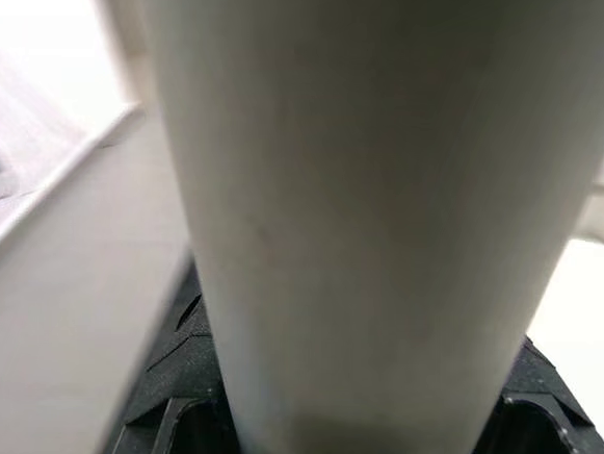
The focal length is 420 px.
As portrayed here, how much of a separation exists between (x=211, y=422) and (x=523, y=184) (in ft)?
0.170

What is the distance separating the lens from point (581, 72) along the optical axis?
45 millimetres

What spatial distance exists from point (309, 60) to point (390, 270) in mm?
26

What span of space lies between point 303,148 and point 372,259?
0.052 ft

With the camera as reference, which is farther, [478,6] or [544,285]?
[544,285]

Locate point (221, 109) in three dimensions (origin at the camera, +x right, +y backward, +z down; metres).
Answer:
(-0.009, -0.049, -0.013)

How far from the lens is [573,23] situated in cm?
4.2

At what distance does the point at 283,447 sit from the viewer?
6.0 cm

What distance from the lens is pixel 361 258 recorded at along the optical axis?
0.052 meters

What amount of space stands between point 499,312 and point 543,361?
21 millimetres

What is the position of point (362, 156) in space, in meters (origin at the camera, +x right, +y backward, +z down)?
(0.007, -0.047, -0.008)

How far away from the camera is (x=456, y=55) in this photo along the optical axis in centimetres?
4.3

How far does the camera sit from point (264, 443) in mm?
61

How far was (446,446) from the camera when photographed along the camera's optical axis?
61 millimetres

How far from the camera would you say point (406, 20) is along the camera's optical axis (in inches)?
1.67

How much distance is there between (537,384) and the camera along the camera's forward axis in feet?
0.210

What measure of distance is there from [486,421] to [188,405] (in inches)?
1.72

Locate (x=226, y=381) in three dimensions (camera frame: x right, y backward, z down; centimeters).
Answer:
(-1.1, -6.1, 2.2)
